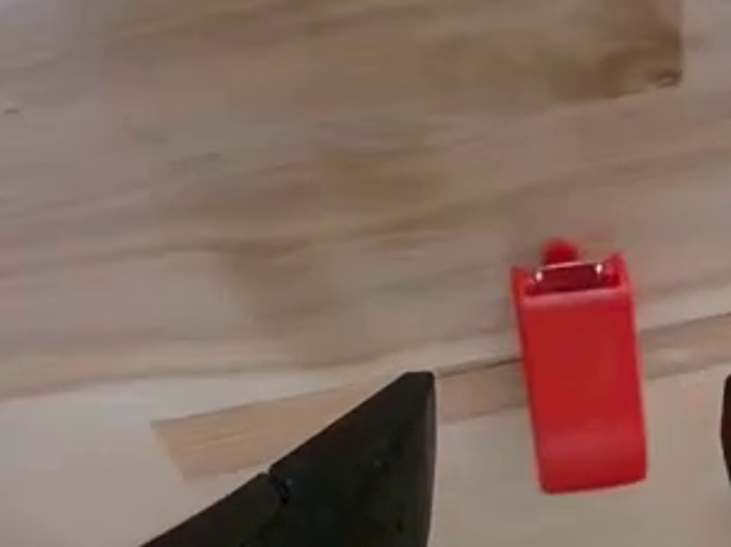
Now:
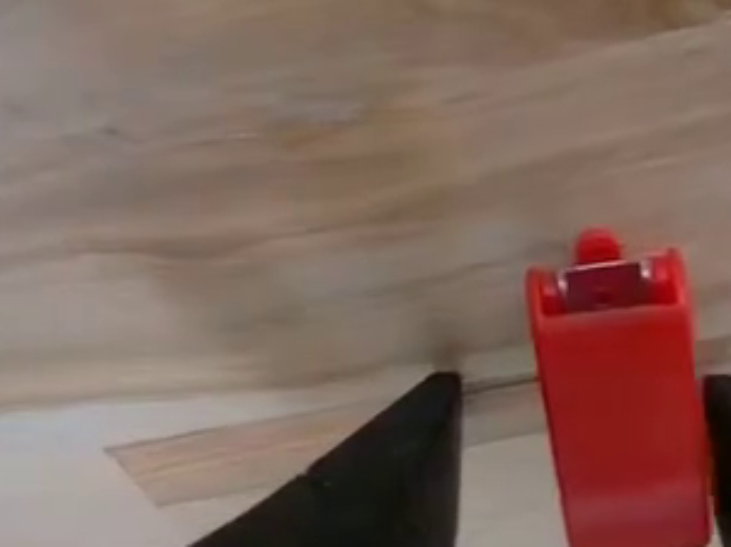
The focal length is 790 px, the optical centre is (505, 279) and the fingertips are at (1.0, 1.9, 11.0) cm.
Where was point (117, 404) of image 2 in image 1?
[173, 382]
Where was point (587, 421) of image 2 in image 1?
[558, 375]
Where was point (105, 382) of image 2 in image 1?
[165, 362]
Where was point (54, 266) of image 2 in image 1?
[144, 261]
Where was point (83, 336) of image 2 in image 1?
[156, 321]
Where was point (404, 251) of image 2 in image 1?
[420, 253]
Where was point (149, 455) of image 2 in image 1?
[188, 430]
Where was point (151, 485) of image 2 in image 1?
[183, 458]
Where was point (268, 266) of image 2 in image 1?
[315, 264]
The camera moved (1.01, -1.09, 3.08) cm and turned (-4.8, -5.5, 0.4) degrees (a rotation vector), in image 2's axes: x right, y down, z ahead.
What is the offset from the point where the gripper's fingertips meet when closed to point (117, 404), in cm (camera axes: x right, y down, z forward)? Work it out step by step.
Match in image 1: (173, 382)
Lens distortion: small
With the camera's turn undone = (173, 382) rotated by (4.8, 5.5, -0.4) degrees = (262, 315)
Shift in x = 262 - 117 = 145 px
Pixels from centre = 262 - 505 = -243 px
Depth = (focal length * move right - pixels from centre * move ahead) / shift = (790 * 1.01 - (-243) * 3.08) / 145 = (797.9 - (-748.44)) / 145 = 1546.34 / 145 = 10.7 cm
Right of the camera = (x - centre x) * depth / focal length = (117 - 505) * 10.7 / 790 = -5.3 cm
Down from the camera = (y - centre y) * depth / focal length = (404 - 279) * 10.7 / 790 = 1.7 cm
From the fingertips = (right, down, depth) - fingertips = (-5.3, 1.7, 10.7) - (1.0, 1.9, 11.0) = (-6.3, -0.2, -0.3) cm
Between the fingers? no
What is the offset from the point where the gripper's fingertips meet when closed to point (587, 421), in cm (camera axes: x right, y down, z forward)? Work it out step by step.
Match in image 1: (558, 375)
Lens distortion: small
With the camera's turn undone = (558, 375) rotated by (4.8, 5.5, -0.4) degrees = (635, 308)
Shift in y = 308 - 421 = -113 px
Pixels from centre = 308 - 279 = 29 px
Depth = (focal length * move down - pixels from centre * move ahead) / shift = (790 * (-1.09) - 29 * 3.08) / (-113) = (-861.1 - 89.32) / (-113) = -950.42 / (-113) = 8.4 cm
Right of the camera = (x - centre x) * depth / focal length = (587 - 505) * 8.4 / 790 = 0.9 cm
Down from the camera = (y - centre y) * depth / focal length = (421 - 279) * 8.4 / 790 = 1.5 cm
From the fingertips = (right, down, depth) - fingertips = (0.9, 1.5, 8.4) - (1.0, 1.9, 11.0) = (-0.1, -0.4, -2.6) cm
Between the fingers? maybe
